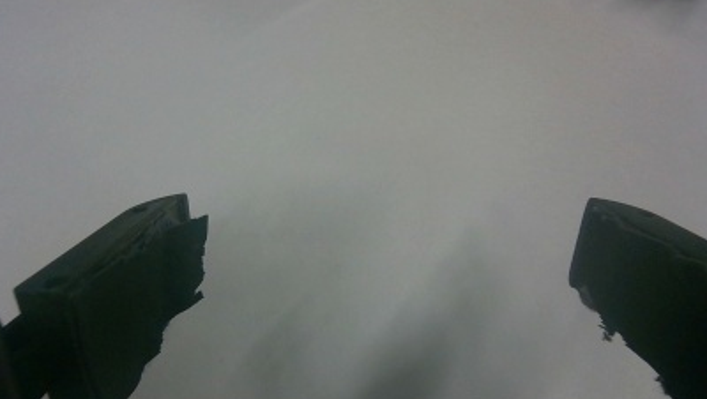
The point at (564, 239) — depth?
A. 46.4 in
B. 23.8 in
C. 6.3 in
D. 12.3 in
C. 6.3 in
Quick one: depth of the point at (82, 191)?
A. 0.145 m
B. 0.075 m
A. 0.145 m
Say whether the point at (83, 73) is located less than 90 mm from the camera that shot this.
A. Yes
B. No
B. No
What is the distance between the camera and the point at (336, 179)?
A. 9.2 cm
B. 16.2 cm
B. 16.2 cm
